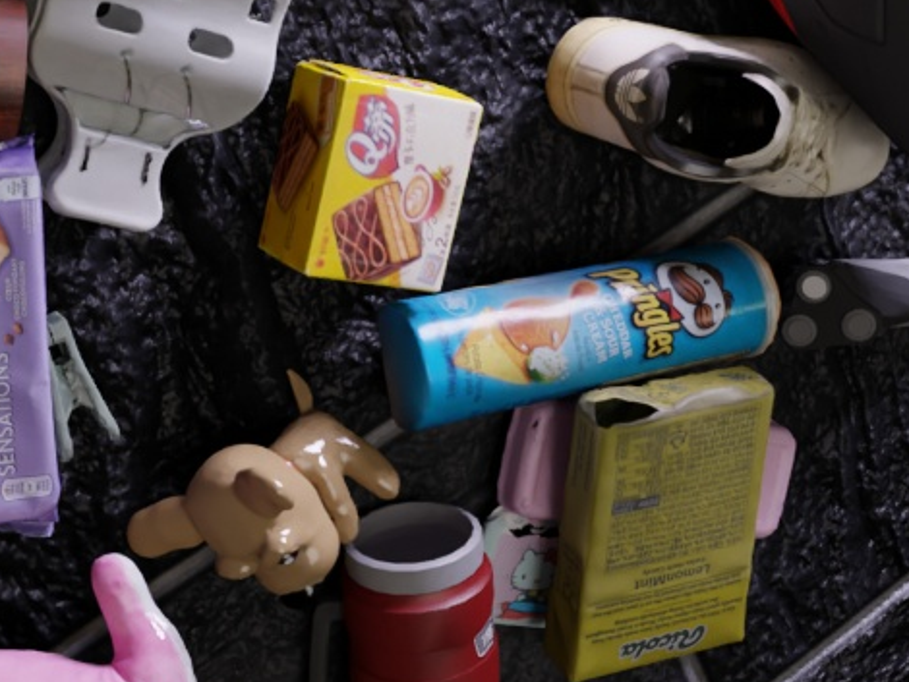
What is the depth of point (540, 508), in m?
1.044
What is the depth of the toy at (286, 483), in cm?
93.2
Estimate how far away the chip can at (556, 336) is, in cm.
99.7
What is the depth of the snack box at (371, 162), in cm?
92.8
